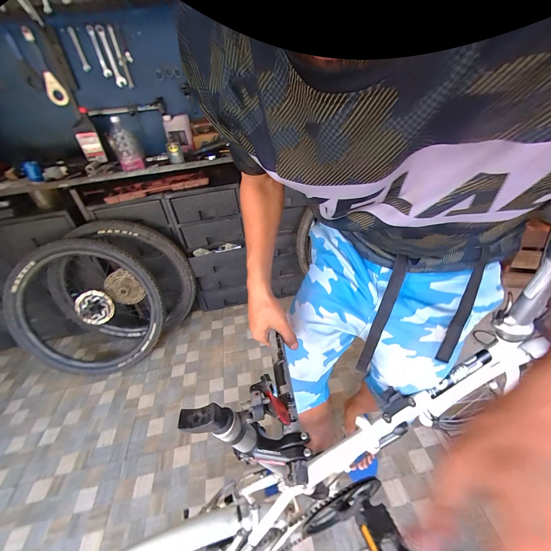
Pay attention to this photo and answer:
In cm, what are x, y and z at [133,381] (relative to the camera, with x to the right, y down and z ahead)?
(-71.1, 52.9, 128.2)

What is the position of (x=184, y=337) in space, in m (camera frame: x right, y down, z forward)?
(-0.531, 0.360, 1.492)

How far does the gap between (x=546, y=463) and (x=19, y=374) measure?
1998 mm

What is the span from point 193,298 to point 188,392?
0.487 meters

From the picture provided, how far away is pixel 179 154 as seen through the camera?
111.2 centimetres

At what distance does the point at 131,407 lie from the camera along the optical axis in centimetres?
117.4

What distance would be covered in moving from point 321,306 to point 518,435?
1.245ft

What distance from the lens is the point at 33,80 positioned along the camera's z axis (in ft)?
3.896

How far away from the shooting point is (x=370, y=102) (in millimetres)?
156

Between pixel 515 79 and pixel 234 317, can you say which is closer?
pixel 515 79

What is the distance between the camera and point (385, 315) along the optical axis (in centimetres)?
48.9

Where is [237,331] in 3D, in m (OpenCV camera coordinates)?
(-0.215, 0.318, 1.455)

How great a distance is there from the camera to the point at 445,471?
18.0 cm

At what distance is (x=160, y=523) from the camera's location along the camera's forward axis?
84.1 cm

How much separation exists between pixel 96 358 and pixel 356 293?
1.507 metres

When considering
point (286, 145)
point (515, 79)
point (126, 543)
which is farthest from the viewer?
point (126, 543)

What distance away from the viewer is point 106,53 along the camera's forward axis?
113.9 centimetres

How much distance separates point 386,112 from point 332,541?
3.572 ft

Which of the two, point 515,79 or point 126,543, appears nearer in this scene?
point 515,79

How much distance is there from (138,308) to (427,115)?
1598 millimetres

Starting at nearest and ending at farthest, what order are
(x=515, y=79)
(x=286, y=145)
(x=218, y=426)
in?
(x=515, y=79), (x=286, y=145), (x=218, y=426)

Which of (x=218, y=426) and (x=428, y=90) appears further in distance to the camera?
(x=218, y=426)

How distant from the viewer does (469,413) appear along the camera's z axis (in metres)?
0.897
